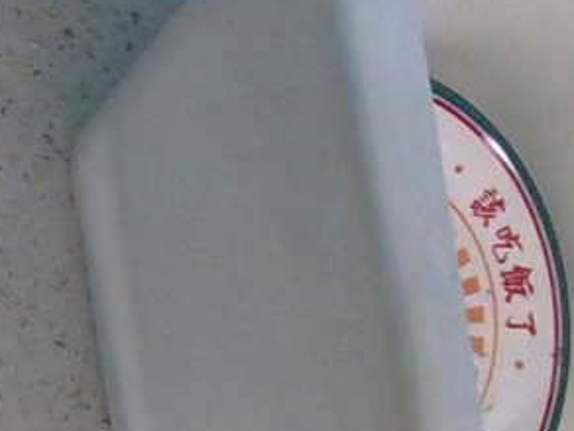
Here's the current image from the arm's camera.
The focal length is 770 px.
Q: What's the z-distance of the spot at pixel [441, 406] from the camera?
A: From where the picture was taken, the spot at pixel [441, 406] is about 9.5 centimeters away.
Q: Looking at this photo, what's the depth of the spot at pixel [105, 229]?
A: Along the camera's viewing axis, the spot at pixel [105, 229] is 23.0 centimeters out.
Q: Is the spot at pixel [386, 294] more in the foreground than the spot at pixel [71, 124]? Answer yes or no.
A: Yes.
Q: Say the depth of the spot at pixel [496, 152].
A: The spot at pixel [496, 152] has a depth from the camera of 30.0 centimeters.
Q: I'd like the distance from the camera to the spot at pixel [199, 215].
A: From where the picture was taken, the spot at pixel [199, 215] is about 17.3 centimeters away.
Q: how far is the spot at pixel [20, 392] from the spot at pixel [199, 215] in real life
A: In the real scene, the spot at pixel [199, 215] and the spot at pixel [20, 392] are separated by 10.6 centimeters, point to point.
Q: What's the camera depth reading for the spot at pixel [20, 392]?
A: The spot at pixel [20, 392] appears at a camera distance of 23.5 centimeters.
